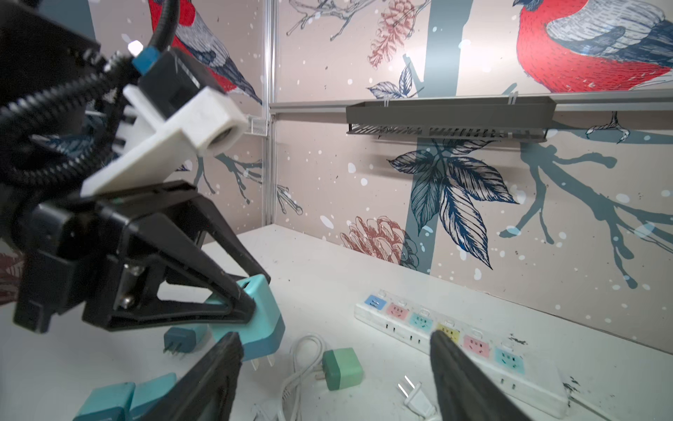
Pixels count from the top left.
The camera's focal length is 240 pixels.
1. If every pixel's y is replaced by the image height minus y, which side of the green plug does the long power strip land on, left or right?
Right.
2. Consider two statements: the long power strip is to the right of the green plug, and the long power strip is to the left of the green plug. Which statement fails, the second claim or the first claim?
The second claim.
